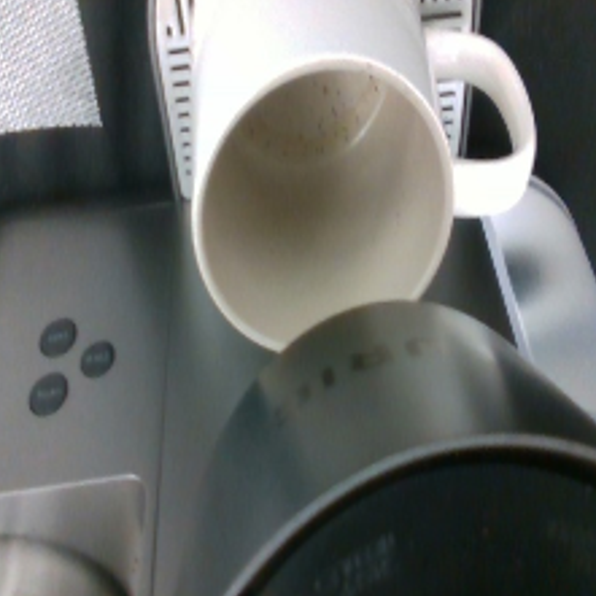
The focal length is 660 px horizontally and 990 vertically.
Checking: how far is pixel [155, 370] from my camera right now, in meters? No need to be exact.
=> 0.29 m
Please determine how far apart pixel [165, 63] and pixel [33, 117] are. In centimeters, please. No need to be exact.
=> 8 cm
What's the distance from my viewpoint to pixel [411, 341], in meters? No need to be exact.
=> 0.12 m
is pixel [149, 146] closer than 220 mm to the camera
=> no
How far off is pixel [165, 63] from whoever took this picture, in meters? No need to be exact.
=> 0.30 m
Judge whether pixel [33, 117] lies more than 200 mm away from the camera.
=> yes
